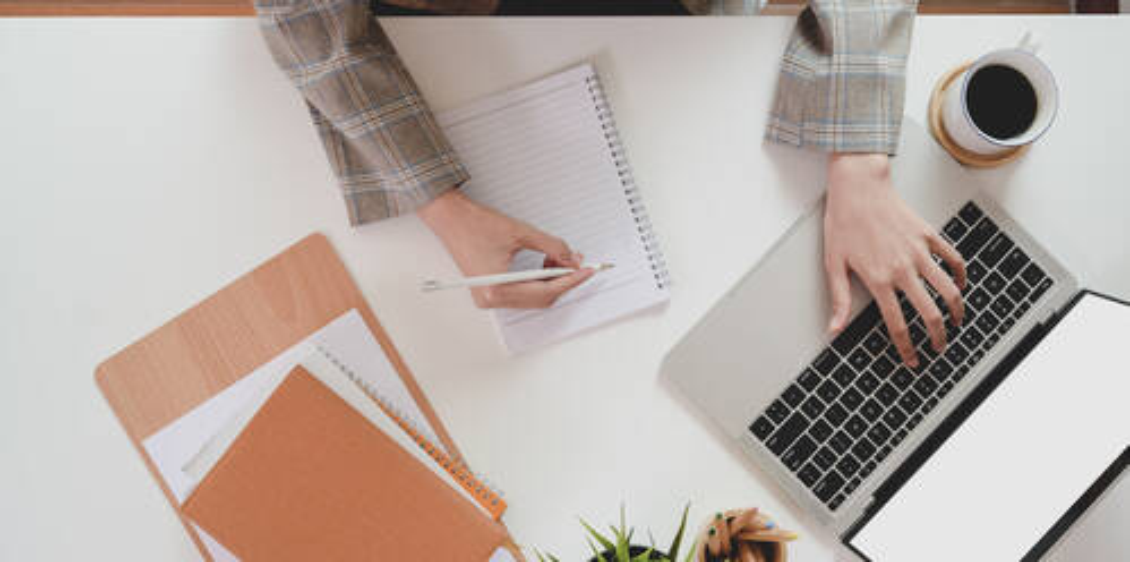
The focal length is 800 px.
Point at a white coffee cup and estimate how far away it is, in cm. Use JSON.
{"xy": [961, 103], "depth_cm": 63.4}
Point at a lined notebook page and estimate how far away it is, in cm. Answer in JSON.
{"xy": [562, 198], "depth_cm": 68.1}
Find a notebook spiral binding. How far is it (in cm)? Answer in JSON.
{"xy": [628, 182], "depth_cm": 68.0}
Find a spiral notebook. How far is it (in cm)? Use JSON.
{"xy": [372, 411], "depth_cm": 65.3}
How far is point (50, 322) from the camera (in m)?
0.686
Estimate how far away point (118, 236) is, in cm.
68.3
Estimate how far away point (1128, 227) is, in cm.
67.9
